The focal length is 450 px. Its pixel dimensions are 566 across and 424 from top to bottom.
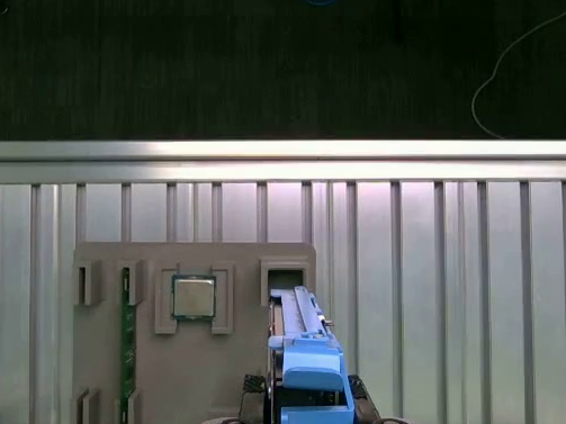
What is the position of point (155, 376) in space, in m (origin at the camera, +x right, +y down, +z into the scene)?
(-0.107, 0.139, 0.377)

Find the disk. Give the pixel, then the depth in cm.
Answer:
(310, 397), 12.7 cm

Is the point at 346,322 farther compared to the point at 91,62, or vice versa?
the point at 91,62

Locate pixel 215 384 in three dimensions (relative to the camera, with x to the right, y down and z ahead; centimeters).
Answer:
(-5.7, 14.5, 37.8)

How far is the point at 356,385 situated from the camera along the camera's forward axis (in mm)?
139

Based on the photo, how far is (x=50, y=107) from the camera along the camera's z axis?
118.3cm

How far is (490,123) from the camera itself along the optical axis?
1.229 metres

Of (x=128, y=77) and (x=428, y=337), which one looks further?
(x=128, y=77)

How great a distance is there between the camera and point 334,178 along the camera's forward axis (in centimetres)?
39.6

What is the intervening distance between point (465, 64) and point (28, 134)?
1212 millimetres

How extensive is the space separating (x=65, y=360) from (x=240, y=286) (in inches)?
6.46

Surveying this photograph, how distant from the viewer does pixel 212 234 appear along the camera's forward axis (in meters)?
0.389

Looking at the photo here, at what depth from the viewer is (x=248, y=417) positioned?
118 millimetres

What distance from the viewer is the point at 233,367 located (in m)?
0.378

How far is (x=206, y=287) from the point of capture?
1.208 ft

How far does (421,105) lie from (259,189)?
96.0cm

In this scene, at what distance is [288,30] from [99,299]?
102.6cm
